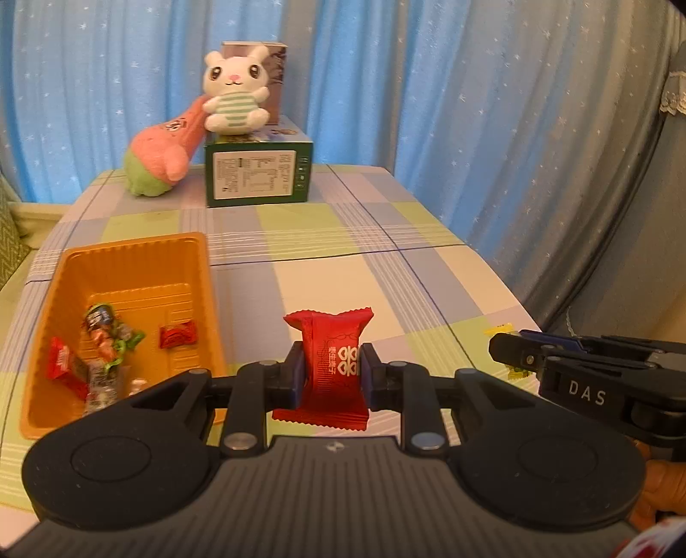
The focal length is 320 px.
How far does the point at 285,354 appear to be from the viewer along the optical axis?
0.356 metres

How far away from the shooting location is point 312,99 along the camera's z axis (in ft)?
2.562

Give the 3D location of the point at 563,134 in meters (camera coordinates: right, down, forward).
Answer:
(0.793, -0.477, 0.827)

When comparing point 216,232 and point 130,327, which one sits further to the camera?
point 216,232

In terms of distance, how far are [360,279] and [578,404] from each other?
15.17 inches

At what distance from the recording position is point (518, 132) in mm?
863

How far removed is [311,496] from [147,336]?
0.364 metres

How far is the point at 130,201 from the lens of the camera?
1.818 feet

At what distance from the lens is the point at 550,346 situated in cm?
14.6

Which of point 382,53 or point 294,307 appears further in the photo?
point 382,53

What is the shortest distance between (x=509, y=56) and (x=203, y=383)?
3.513 ft

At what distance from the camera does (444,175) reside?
94.7cm

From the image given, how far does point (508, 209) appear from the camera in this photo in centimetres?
105.1

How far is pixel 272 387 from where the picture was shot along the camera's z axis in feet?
0.312

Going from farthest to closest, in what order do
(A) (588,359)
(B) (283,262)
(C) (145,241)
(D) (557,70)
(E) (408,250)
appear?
(D) (557,70), (E) (408,250), (B) (283,262), (C) (145,241), (A) (588,359)

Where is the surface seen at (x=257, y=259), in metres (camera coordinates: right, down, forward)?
(-0.117, -0.019, 0.479)

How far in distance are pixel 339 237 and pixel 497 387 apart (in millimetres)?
489

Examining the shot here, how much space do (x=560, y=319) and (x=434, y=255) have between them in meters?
1.077

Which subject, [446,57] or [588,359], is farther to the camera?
[446,57]

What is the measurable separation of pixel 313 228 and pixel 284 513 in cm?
53.9

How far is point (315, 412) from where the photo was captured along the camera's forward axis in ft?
0.447

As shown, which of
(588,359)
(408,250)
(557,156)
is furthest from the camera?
(557,156)

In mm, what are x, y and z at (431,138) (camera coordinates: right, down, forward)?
(301, -415, 913)
